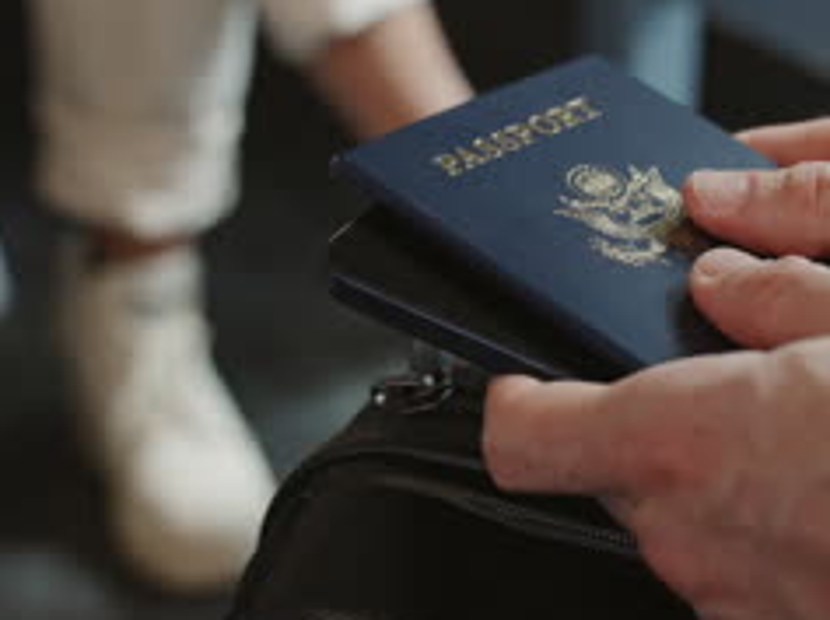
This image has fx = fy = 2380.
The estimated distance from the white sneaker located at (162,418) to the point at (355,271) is 59 cm.
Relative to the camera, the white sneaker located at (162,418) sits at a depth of 123 cm.
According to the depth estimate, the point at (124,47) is 112 cm from the camera.
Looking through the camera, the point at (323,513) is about 66 cm away.
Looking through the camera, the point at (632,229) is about 68 cm away.
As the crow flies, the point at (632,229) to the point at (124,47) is 50 cm.
